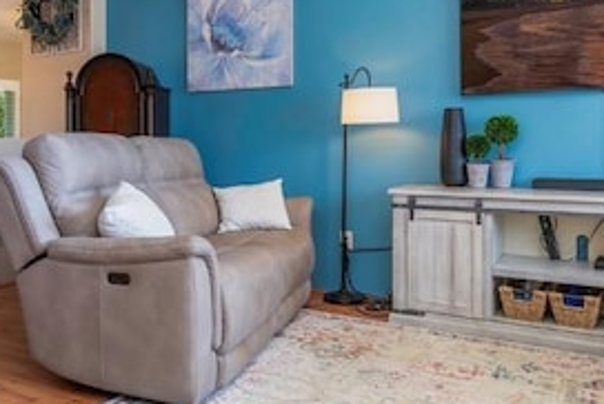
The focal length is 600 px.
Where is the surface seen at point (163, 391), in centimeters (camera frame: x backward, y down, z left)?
(-222, 70, 53)

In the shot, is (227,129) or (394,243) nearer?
(394,243)

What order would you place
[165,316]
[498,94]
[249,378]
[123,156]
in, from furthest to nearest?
[498,94], [123,156], [249,378], [165,316]

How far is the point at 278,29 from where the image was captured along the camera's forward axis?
4183 millimetres

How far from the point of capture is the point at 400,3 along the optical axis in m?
3.90

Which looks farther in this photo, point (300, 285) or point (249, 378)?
point (300, 285)

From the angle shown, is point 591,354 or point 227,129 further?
point 227,129

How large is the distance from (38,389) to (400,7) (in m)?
3.04

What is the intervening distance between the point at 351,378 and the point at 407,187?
1.28m

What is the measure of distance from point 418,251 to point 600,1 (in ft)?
5.31

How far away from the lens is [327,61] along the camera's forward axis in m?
4.10

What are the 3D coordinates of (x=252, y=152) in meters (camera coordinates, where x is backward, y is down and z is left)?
(-4.39, -0.37, 0.39)

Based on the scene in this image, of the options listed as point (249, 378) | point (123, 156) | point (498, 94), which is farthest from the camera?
point (498, 94)

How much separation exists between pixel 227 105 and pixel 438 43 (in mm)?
1515

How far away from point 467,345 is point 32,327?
6.90 feet

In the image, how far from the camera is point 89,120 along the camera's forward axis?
4.46 metres

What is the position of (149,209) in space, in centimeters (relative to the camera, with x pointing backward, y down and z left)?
(-270, 3, 71)

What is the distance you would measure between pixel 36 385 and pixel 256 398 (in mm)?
909

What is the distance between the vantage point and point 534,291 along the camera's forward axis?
3.44m

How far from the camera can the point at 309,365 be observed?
2.81 metres

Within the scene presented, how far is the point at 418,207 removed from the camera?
350cm

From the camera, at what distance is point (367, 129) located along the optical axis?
4.04 meters

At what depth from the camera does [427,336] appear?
3.36m
